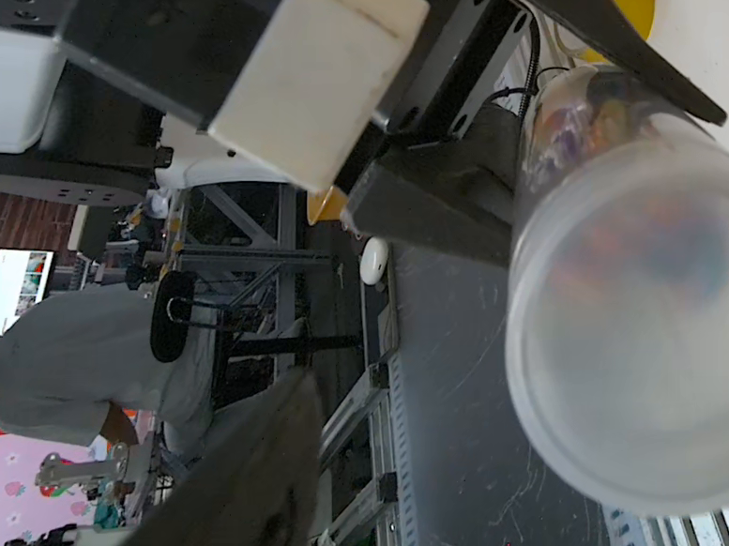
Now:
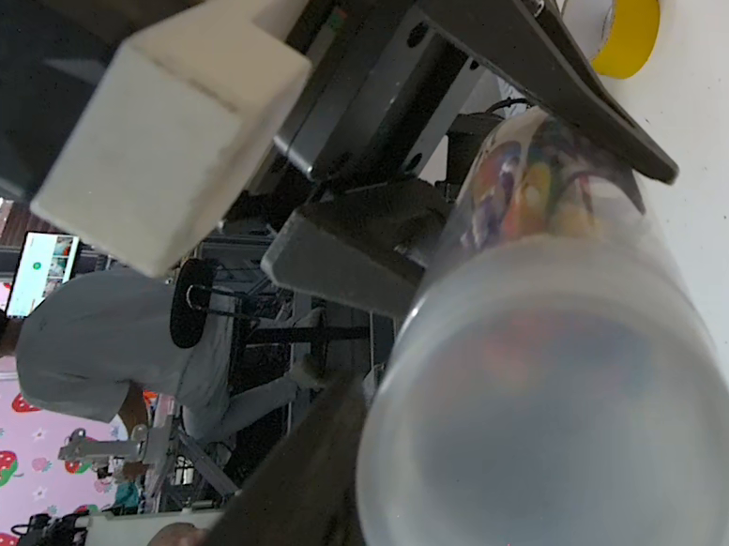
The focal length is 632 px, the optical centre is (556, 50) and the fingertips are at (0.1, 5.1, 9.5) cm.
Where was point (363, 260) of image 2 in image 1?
[439, 205]
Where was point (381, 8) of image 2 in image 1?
out of view
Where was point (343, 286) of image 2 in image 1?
[421, 232]
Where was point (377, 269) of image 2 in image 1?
[452, 213]
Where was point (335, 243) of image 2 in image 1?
[413, 190]
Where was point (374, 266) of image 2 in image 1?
[449, 211]
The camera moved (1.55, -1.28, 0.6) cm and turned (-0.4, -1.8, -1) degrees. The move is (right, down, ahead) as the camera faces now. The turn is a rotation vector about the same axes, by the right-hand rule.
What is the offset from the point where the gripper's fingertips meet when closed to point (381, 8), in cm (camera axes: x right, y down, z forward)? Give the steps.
Same point in image 1: out of view, so can't triangulate
Depth by eye: about 15.9 cm
Right of the camera = (x - centre x) * depth / focal length = (381 - 556) * 15.9 / 632 = -4.4 cm
Down from the camera = (y - centre y) * depth / focal length = (8 - 50) * 15.9 / 632 = -1.1 cm
From the fingertips = (right, down, depth) - fingertips = (-4.4, -1.1, 15.9) - (0.1, 5.1, 9.5) = (-4.5, -6.2, 6.4) cm
If I closed now, would that point be between the fingertips? no
